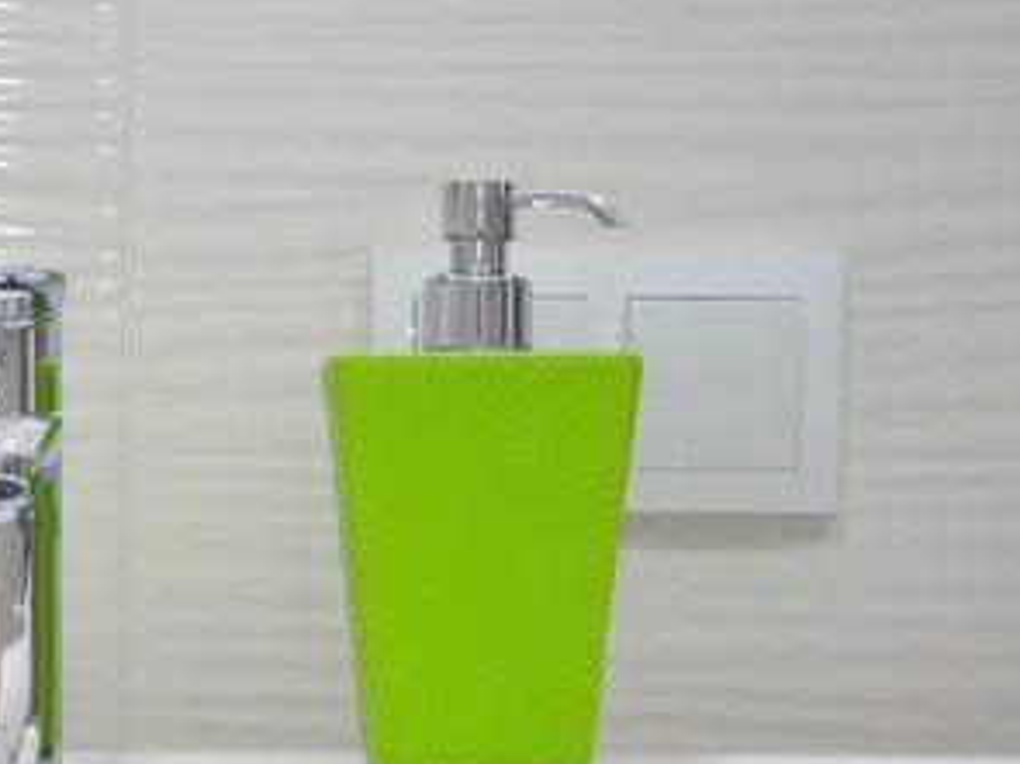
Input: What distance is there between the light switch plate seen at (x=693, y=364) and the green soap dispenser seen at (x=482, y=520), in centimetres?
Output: 13.3 cm.
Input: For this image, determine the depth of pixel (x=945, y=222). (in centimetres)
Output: 110.1 cm.
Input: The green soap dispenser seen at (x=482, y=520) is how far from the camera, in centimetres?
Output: 98.9 cm.
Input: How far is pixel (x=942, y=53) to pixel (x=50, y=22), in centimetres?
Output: 29.3 cm.
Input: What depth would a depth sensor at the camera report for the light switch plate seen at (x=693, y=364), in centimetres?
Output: 108.3 cm.
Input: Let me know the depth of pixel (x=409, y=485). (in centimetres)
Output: 99.0 cm.
